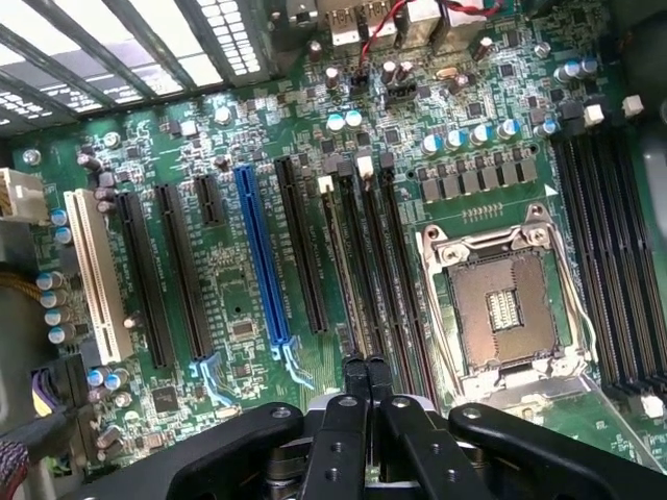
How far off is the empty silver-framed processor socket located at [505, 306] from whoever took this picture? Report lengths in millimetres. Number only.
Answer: 216
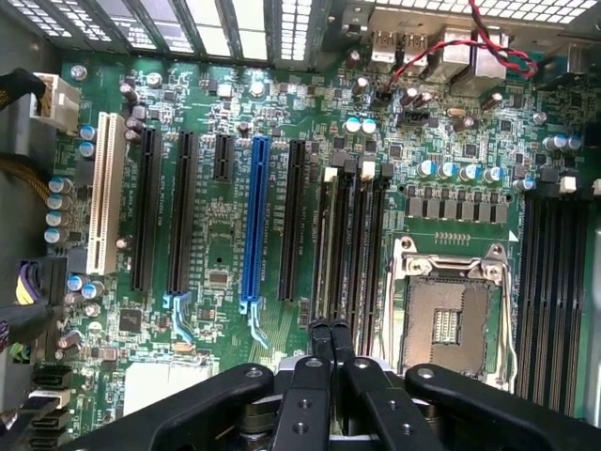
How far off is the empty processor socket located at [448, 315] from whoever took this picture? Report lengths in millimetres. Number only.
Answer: 219
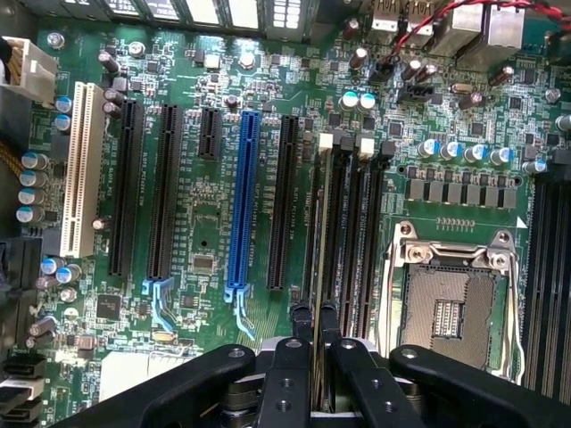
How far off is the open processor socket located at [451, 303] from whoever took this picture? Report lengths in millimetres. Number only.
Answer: 192
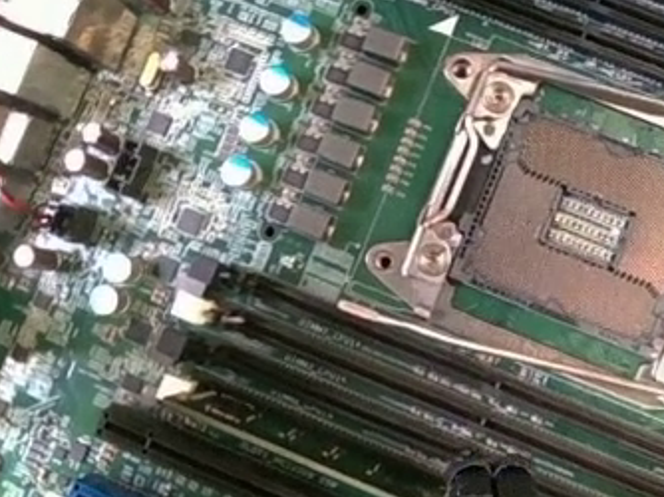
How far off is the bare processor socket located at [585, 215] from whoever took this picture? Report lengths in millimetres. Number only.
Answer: 205
